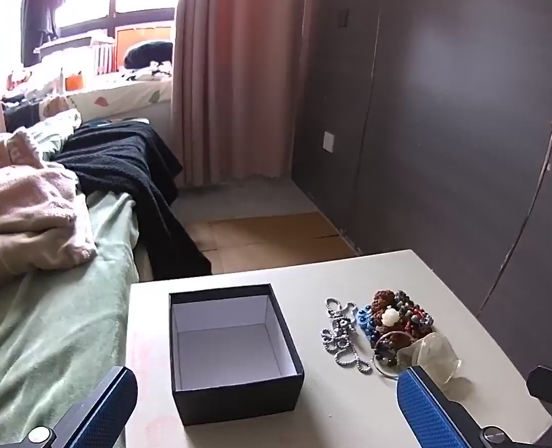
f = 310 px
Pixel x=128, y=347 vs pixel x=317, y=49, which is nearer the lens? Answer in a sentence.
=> Between pixel x=128, y=347 and pixel x=317, y=49, the one that comes first in depth is pixel x=128, y=347.
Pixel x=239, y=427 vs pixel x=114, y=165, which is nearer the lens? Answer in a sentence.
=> Between pixel x=239, y=427 and pixel x=114, y=165, the one that comes first in depth is pixel x=239, y=427.
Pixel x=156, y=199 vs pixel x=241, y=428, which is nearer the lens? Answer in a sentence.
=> Between pixel x=156, y=199 and pixel x=241, y=428, the one that comes first in depth is pixel x=241, y=428.
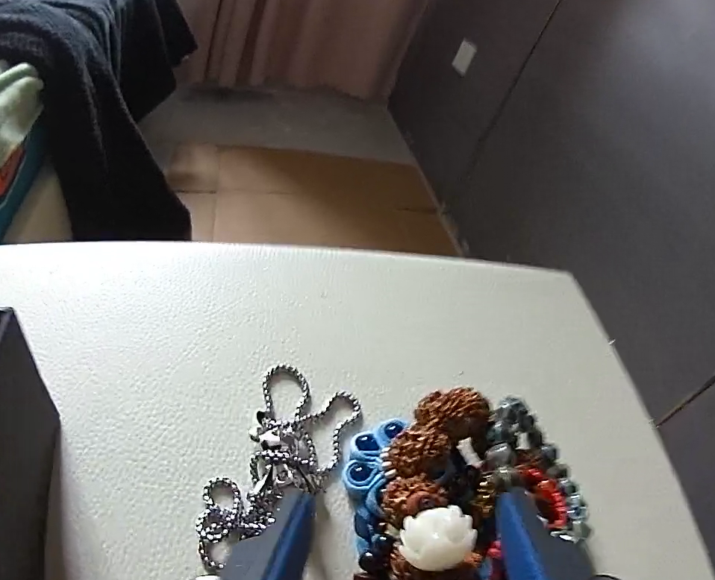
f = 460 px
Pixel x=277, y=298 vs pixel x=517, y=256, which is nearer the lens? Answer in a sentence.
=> Between pixel x=277, y=298 and pixel x=517, y=256, the one that comes first in depth is pixel x=277, y=298.
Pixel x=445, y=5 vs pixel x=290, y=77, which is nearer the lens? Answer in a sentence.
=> Between pixel x=445, y=5 and pixel x=290, y=77, the one that comes first in depth is pixel x=445, y=5.
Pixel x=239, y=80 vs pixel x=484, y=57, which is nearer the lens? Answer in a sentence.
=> Between pixel x=239, y=80 and pixel x=484, y=57, the one that comes first in depth is pixel x=484, y=57.
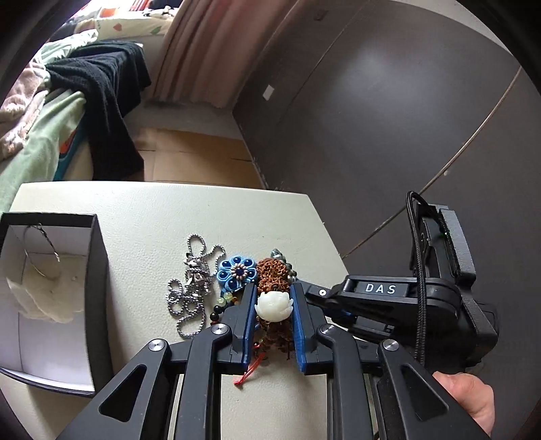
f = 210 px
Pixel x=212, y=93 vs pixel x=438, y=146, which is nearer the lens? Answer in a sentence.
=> Between pixel x=212, y=93 and pixel x=438, y=146, the one that comes first in depth is pixel x=438, y=146.
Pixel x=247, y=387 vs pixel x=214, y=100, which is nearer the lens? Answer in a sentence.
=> Between pixel x=247, y=387 and pixel x=214, y=100, the one that comes first in depth is pixel x=247, y=387.
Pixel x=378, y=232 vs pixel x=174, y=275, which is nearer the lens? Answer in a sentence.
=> Between pixel x=378, y=232 and pixel x=174, y=275, the one that comes first in depth is pixel x=174, y=275.
